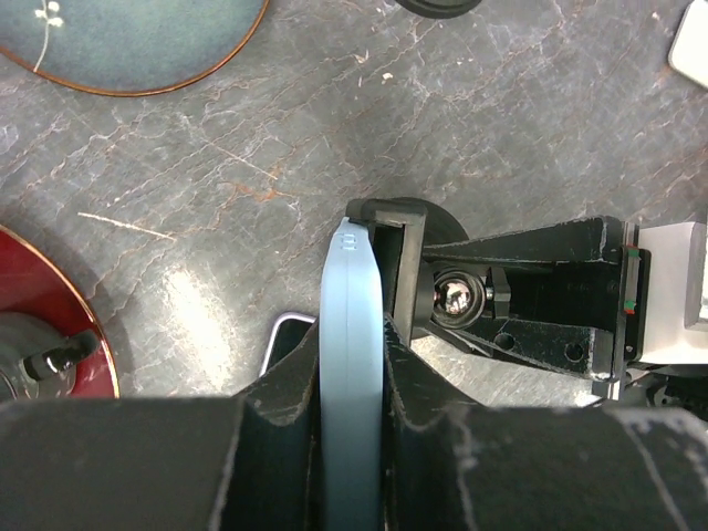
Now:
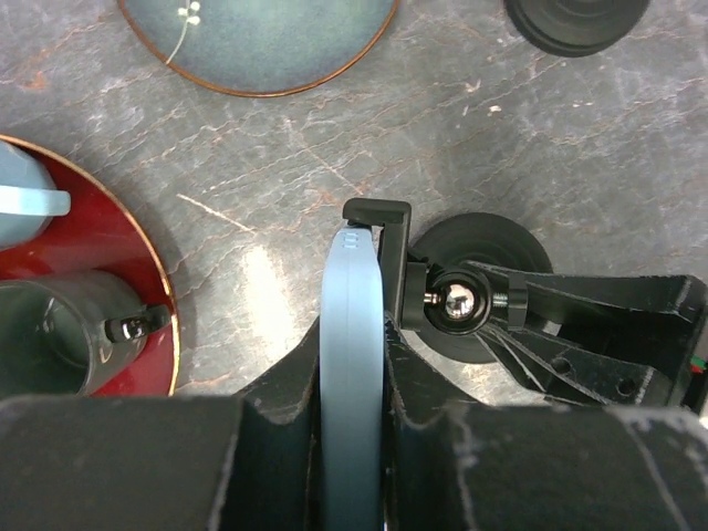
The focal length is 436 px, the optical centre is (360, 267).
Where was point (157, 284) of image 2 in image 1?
[76, 312]
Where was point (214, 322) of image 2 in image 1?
[148, 339]
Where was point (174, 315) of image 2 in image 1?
[103, 341]
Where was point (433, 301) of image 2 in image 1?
moved
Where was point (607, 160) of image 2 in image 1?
[496, 109]
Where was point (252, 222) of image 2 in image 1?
[169, 228]
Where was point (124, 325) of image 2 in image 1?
[47, 358]
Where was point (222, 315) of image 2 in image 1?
[157, 330]
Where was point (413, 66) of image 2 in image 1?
[301, 45]
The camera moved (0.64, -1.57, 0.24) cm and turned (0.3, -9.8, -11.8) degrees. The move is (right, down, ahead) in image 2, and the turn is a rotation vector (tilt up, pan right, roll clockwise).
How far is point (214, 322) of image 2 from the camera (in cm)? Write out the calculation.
Same point in image 1: (148, 339)
Lens distortion: small
Corrected for the turn = (148, 339) rotated by (-0.3, 9.8, 11.8) degrees = (224, 302)
Shift in y = 302 - 322 = -20 px
Pixels from centre = 302 - 267 = 35 px
Depth = (focal length * move down - pixels from centre * move ahead) / shift = (436 * (-1.57) - 35 * 0.24) / (-20) = (-684.52 - 8.4) / (-20) = -692.92 / (-20) = 34.6 cm
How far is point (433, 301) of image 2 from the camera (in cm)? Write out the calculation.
Same point in image 1: it moved, so can't triangulate
Depth ≈ 17.5 cm
